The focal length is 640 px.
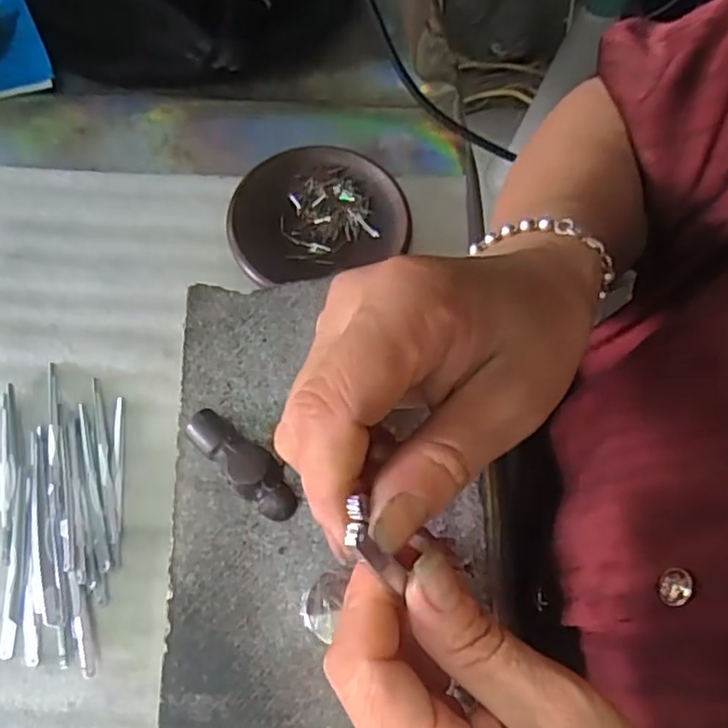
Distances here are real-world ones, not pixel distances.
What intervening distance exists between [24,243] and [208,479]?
0.228 metres

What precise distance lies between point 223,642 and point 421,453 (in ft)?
0.518

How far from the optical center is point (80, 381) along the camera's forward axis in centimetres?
36.8

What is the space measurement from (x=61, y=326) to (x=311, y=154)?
0.200m

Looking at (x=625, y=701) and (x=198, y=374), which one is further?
(x=198, y=374)

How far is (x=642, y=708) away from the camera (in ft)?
0.797

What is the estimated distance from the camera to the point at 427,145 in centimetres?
49.6

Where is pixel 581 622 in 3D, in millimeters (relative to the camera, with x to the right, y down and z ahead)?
(97, 120, 293)

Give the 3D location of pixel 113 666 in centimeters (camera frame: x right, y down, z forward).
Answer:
(-13.1, 15.8, 29.5)

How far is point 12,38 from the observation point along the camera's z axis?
19.09 inches

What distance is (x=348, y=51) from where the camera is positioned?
53.5 cm

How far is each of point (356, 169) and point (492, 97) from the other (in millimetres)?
911

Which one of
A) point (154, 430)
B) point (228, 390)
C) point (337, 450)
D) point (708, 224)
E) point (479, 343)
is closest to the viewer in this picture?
point (337, 450)

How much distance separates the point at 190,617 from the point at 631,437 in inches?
7.90

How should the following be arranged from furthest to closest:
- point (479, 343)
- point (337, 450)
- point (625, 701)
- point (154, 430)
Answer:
point (154, 430) > point (625, 701) > point (479, 343) > point (337, 450)

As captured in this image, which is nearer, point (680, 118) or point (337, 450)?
point (337, 450)

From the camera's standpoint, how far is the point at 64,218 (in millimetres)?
423

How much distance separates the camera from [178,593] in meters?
0.269

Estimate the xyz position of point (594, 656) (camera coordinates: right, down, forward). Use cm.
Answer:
(9.9, 13.0, 28.0)

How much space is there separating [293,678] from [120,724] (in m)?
0.106

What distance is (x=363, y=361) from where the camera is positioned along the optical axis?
0.530 feet

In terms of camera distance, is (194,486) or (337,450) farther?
(194,486)

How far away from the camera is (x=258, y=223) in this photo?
0.434 m
